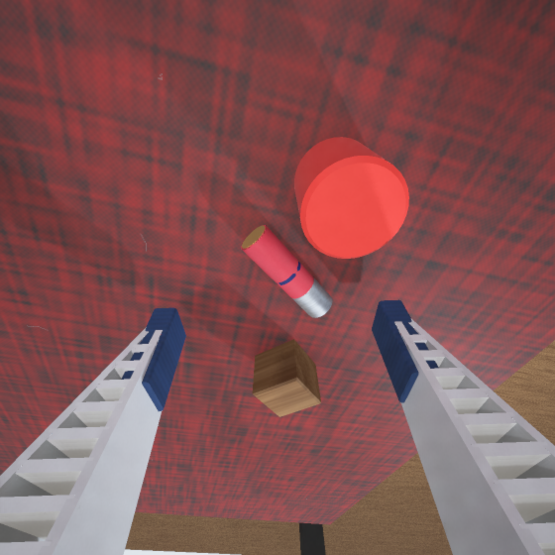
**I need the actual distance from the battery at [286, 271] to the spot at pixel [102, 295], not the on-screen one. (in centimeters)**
9.8 cm

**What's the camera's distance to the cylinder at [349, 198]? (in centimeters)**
7.8 cm

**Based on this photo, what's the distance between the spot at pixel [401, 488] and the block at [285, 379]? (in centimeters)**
264.9 cm

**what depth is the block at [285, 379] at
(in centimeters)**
14.1 cm

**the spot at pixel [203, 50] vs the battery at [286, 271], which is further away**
the battery at [286, 271]

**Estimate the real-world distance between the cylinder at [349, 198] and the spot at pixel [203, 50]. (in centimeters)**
6.5 cm

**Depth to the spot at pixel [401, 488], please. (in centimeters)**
207.6 cm

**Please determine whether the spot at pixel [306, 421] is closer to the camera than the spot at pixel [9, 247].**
no

